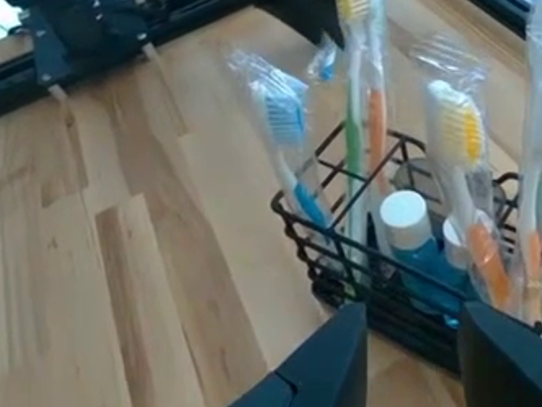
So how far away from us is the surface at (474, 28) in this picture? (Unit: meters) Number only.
0.482
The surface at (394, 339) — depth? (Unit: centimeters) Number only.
30.3
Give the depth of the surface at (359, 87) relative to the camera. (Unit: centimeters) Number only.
26.6
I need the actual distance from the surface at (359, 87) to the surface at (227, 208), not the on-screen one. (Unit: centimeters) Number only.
19.4
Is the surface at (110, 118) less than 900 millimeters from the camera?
yes
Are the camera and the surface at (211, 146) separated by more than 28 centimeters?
yes
